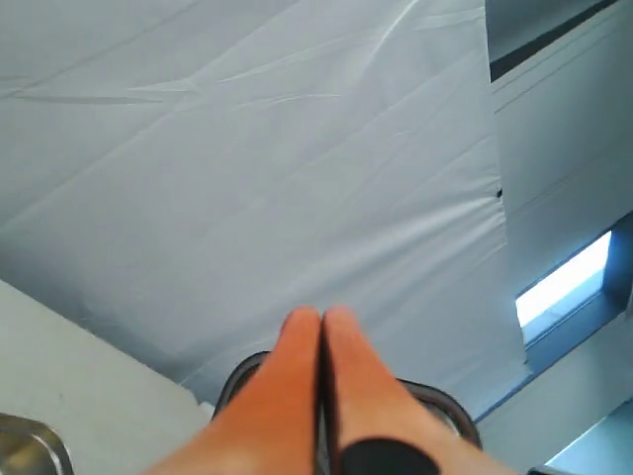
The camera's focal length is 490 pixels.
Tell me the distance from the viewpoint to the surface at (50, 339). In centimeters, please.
75.9 cm
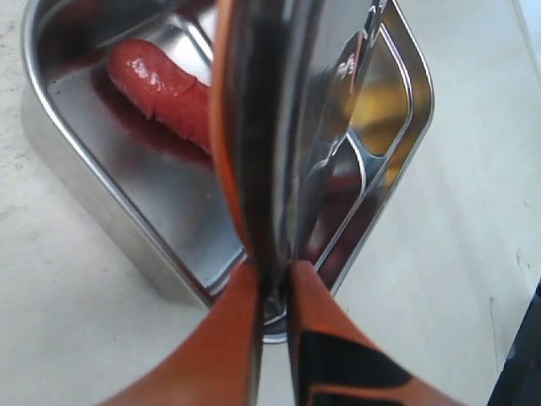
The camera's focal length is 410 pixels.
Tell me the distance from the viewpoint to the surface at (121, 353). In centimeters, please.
17.2 cm
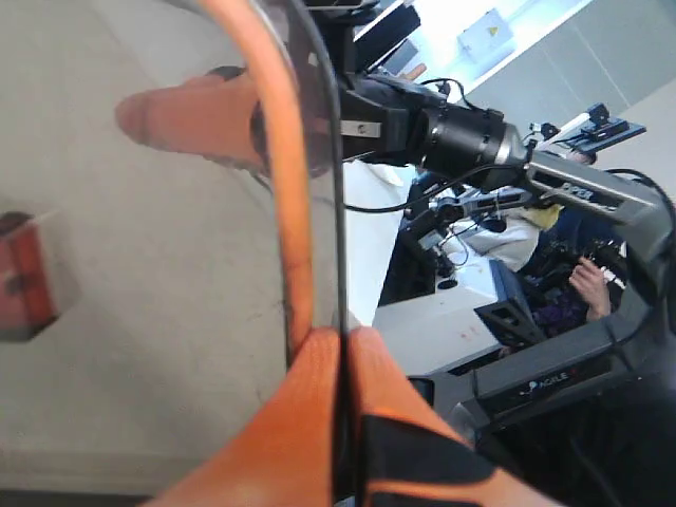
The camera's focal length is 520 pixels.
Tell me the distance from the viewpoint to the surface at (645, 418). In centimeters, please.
153.6 cm
